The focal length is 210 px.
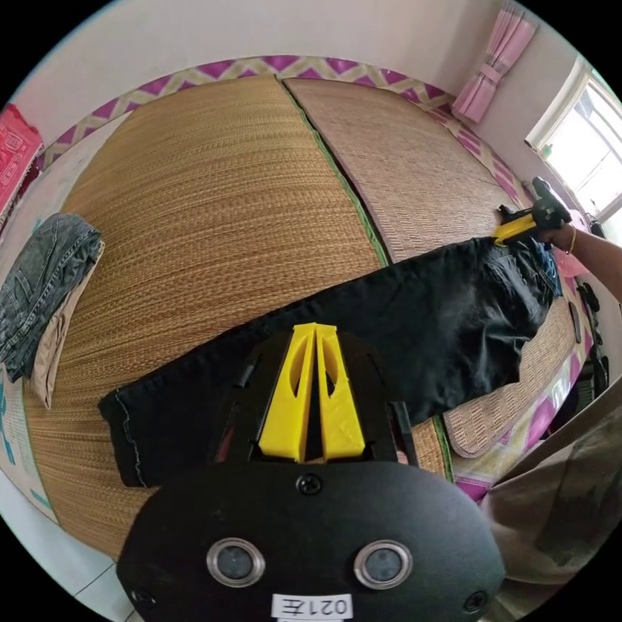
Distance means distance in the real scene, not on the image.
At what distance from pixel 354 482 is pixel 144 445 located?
31.1cm

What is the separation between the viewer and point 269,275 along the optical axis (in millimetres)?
304

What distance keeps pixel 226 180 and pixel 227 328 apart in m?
0.321

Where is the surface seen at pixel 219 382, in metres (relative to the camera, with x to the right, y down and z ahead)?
(-0.117, 0.089, 0.243)

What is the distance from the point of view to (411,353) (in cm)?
28.5

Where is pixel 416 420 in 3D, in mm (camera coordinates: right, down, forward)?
(150, 154, 251)

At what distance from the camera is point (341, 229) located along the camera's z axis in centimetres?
35.5

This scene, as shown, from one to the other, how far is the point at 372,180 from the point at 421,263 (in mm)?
244

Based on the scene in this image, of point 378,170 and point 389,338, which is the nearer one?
point 389,338

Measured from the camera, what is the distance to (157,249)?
0.306 metres

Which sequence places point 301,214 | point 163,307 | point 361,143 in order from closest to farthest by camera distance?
point 163,307 → point 301,214 → point 361,143

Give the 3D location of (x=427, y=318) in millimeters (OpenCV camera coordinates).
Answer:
(188, 10, 308)

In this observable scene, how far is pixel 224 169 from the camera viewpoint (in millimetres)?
390

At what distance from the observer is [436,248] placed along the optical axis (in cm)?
38.2

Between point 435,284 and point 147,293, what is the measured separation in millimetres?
480

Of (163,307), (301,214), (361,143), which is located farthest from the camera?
(361,143)

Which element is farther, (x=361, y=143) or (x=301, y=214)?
(x=361, y=143)

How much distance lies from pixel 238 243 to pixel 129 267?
0.691 feet

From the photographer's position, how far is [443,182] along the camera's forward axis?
50.1cm

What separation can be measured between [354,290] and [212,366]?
224mm

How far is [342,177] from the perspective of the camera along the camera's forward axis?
0.415 meters

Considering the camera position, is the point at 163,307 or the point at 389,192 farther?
the point at 389,192

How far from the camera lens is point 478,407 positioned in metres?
0.279
